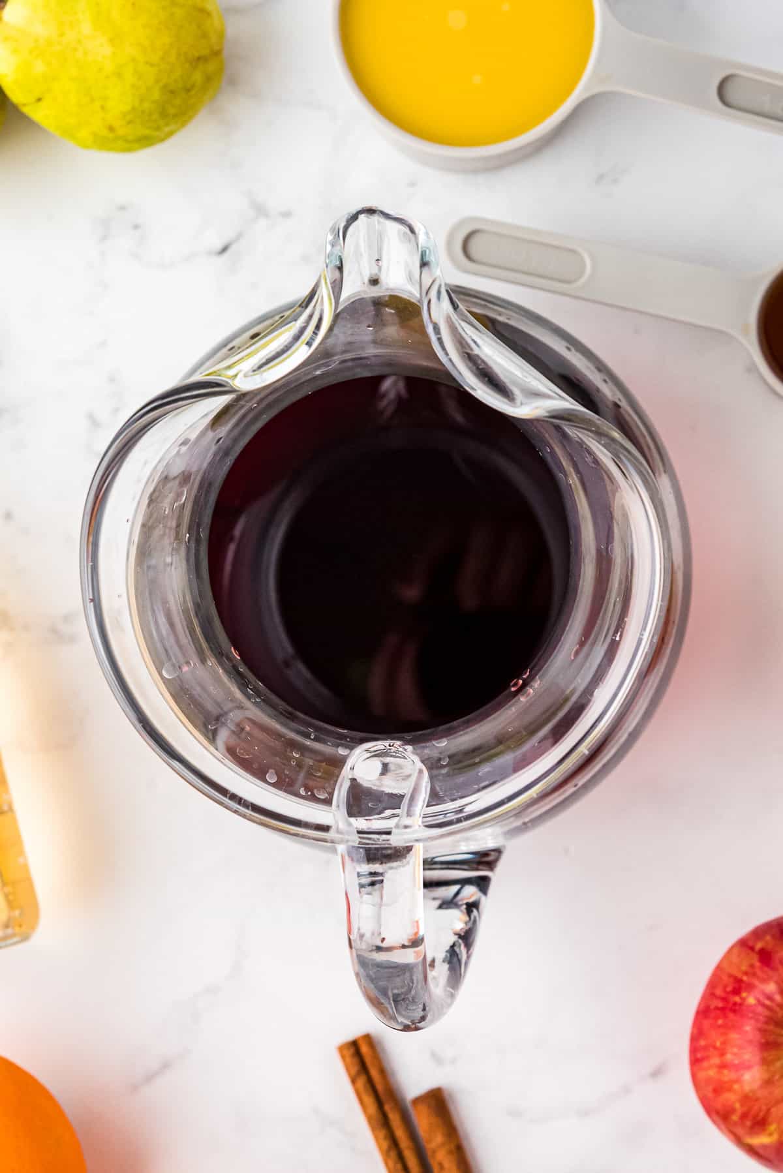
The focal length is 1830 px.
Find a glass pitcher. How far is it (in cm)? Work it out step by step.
Position in the image: (275, 700)
Endpoints: (368, 208), (415, 1029)
Size in pixels = √((415 − 368)² + (1029 − 208)²) = 822 px
Real size ≈ 21.0 cm
Depth = focal length × real size / size in pixels = 1830 × 21.0 / 822 = 46.8 cm
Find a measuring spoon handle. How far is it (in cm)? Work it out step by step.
Position in the image: (605, 273)
Endpoints: (447, 238), (753, 306)
Size in pixels = √((753 − 447)² + (306 − 238)²) = 313 px
Real size ≈ 9.2 cm
Depth = focal length × real size / size in pixels = 1830 × 9.2 / 313 = 53.8 cm
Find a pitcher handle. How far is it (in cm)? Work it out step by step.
Position in the image: (405, 889)
Endpoints: (377, 742), (429, 1025)
Size in pixels = √((429 − 377)² + (1025 − 742)²) = 288 px
Real size ≈ 6.9 cm
Depth = focal length × real size / size in pixels = 1830 × 6.9 / 288 = 43.8 cm
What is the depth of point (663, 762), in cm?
54.1
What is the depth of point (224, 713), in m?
0.473
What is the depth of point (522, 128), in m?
0.545
